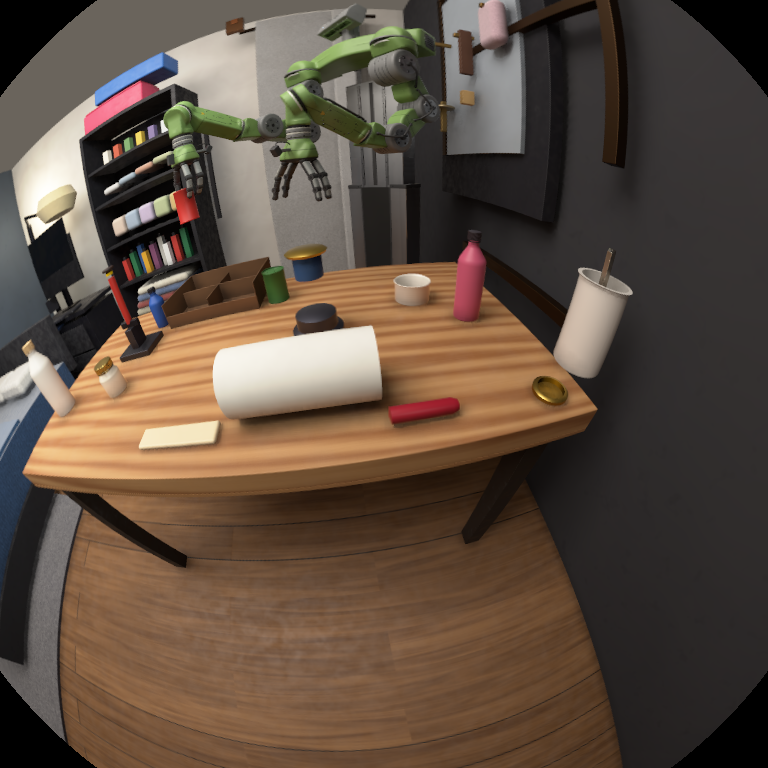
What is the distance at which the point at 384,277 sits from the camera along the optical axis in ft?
2.704

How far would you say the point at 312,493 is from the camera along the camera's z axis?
1097 millimetres

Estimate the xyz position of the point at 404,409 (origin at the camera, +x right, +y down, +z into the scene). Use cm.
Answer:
(2.8, 3.5, 39.4)

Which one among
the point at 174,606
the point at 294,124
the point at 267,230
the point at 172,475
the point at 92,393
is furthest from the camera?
the point at 267,230

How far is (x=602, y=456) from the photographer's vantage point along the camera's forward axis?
0.642 metres

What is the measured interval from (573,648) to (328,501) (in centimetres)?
111.6

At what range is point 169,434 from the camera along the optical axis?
0.382m

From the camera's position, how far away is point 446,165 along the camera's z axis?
1.135 metres

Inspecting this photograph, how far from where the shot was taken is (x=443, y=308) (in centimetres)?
66.4

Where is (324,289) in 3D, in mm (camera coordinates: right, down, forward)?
(-168, -267, 777)

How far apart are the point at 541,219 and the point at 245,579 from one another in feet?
5.045

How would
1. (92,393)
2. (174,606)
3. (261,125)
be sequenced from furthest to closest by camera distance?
(174,606), (261,125), (92,393)

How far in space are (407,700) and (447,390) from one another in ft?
3.155

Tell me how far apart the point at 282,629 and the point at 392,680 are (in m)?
0.399

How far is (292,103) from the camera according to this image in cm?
39.5

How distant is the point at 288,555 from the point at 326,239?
2.117 meters

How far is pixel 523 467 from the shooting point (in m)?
0.552

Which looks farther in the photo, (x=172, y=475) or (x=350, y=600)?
(x=350, y=600)

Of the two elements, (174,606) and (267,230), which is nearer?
(174,606)

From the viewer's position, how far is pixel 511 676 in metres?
0.516

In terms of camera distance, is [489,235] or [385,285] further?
[489,235]

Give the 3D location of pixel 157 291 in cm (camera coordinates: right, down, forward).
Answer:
(-166.7, -68.1, 159.3)

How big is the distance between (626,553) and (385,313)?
936mm
